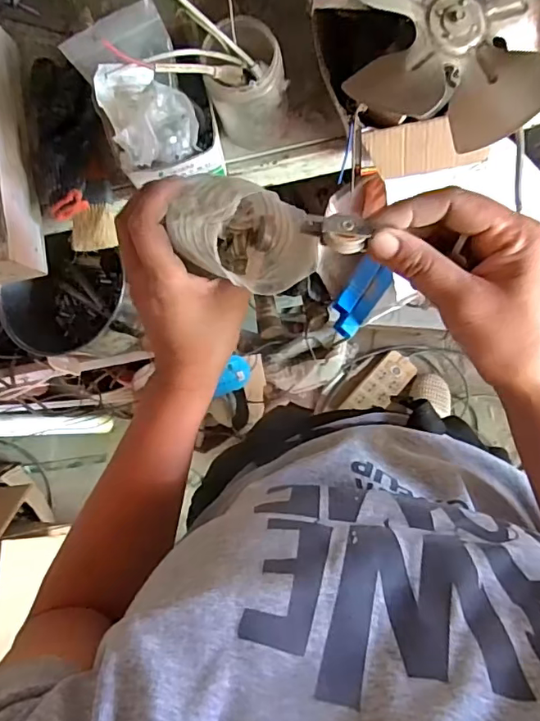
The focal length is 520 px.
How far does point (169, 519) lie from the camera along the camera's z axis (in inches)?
15.23

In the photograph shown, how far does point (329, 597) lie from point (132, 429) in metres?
0.216

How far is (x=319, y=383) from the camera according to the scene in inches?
50.31

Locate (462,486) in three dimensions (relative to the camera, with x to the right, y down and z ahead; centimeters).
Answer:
(12.9, 8.4, 35.0)

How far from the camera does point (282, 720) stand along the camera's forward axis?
0.590ft

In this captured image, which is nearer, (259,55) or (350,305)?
(259,55)

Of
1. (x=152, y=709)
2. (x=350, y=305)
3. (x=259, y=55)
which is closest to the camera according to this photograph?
(x=152, y=709)

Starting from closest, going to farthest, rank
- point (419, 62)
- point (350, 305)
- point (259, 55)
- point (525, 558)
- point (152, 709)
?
point (152, 709) < point (525, 558) < point (419, 62) < point (259, 55) < point (350, 305)

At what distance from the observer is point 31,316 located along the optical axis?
30.08 inches

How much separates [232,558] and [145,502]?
0.153m

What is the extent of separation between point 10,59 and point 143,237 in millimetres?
318

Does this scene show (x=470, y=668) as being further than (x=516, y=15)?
No

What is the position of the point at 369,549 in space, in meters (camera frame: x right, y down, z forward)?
(0.047, 0.088, 0.245)

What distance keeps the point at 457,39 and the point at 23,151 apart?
1.277ft

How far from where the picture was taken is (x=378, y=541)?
0.823 ft

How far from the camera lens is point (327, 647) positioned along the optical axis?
20.5 centimetres

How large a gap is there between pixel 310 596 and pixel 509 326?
16.3 centimetres

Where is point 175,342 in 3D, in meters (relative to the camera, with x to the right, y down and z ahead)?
(-0.066, -0.012, 0.361)

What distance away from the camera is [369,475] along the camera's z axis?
0.341m

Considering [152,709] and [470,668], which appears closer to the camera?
[152,709]

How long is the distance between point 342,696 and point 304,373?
3.580ft

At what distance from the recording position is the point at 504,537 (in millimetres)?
262

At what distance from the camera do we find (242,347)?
1.299 meters
